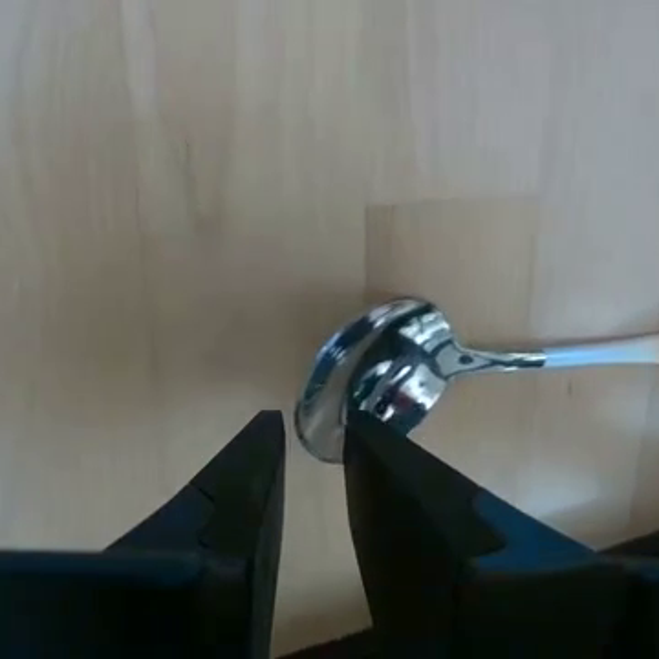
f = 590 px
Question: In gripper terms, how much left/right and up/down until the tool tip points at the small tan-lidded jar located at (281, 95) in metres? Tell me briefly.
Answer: There isn't a small tan-lidded jar in this view.

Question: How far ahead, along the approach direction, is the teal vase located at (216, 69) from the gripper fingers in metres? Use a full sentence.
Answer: I'd need a view that shows the teal vase, and this one doesn't.

